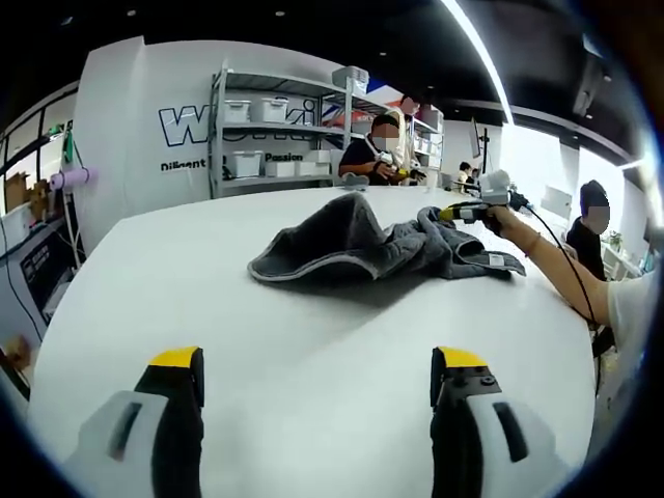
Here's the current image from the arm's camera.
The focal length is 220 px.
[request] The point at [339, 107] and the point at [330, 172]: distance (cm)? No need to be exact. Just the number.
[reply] 171
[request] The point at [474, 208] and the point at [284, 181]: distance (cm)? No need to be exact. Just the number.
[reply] 217
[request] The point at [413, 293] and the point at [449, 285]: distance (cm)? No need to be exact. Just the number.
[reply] 7
